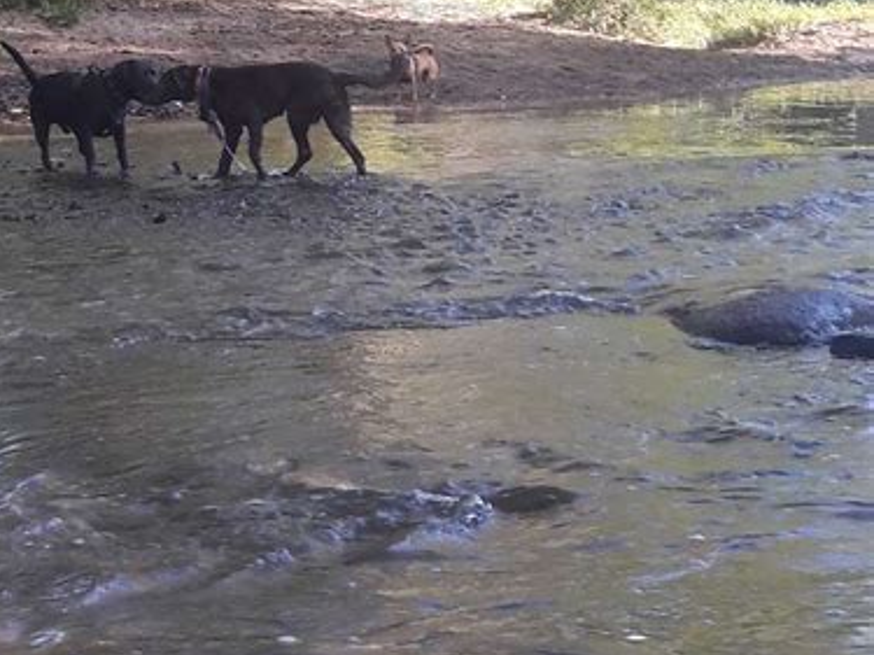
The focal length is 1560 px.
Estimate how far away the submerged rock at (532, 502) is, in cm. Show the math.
Opposite edges: (488, 500), (577, 496)
Physical size ≈ 26.4 cm
Apparent size = √((577 - 488)² + (500 - 496)²) = 89 px
Depth = focal length × physical size / apparent size = 1560 × 26.4 / 89 = 462.7 cm
